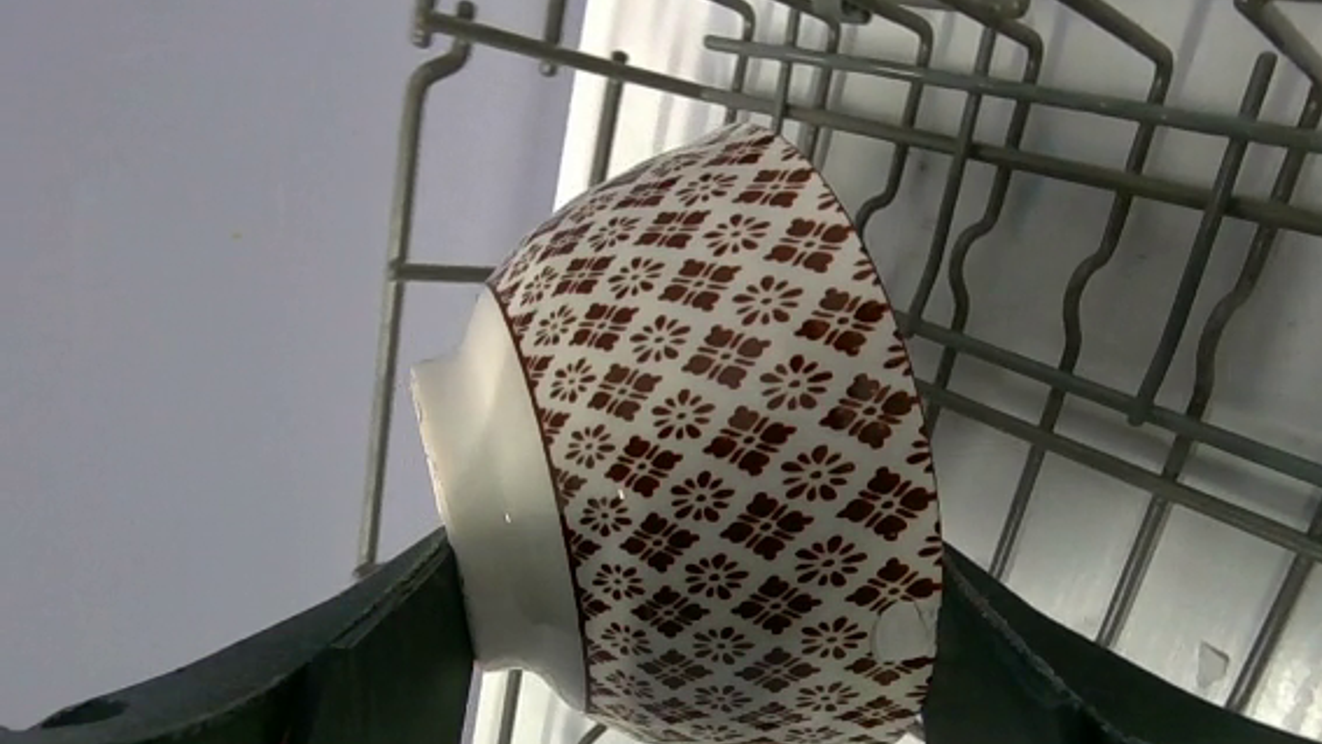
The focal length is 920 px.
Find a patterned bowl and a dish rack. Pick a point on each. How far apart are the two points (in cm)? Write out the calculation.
Patterned bowl: pixel (670, 420), depth: about 11.4 cm
Dish rack: pixel (1152, 141), depth: about 18.8 cm
Difference across the image: about 11.2 cm
Depth difference = 18.8 - 11.4 = 7.4 cm
Straight-line distance = sqrt(difference across the image^2 + depth difference^2) = sqrt(11.2^2 + 7.4^2) = 13.4 cm
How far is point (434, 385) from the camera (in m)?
0.131
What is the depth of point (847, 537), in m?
0.115
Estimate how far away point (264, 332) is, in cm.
28.0
